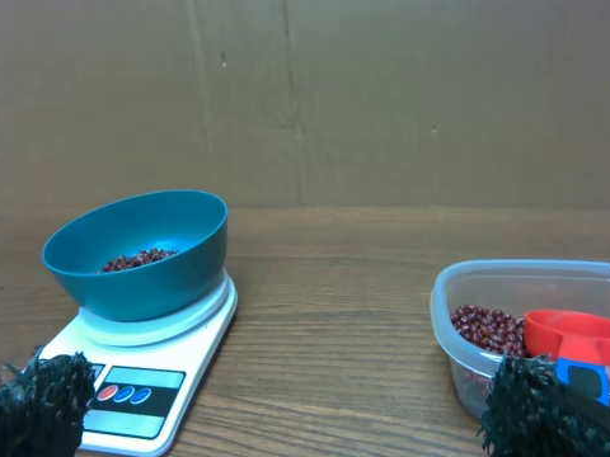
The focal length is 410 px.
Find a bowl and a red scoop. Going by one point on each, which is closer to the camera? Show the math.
Bowl: pixel (167, 220), depth ≈ 46.1 cm
Red scoop: pixel (582, 337), depth ≈ 25.1 cm
Compare the depths: 25.1 < 46.1
Closer: red scoop
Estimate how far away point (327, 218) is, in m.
0.600
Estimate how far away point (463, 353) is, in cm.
24.7
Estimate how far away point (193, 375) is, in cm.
32.1
